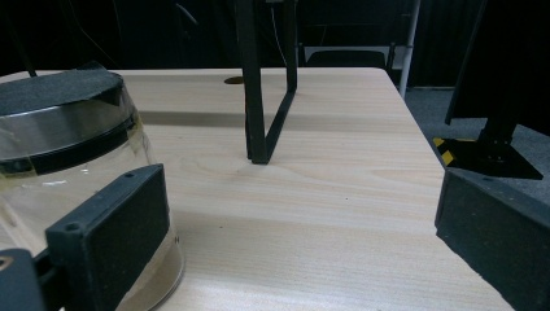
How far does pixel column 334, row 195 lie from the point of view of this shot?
0.207 meters.
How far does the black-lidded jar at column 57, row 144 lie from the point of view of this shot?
0.087 meters.
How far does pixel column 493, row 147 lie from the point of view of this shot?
1.211 meters.
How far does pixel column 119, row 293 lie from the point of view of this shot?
0.063 meters.
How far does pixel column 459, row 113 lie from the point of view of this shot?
1.112 meters.
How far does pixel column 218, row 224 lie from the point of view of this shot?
0.187 meters.
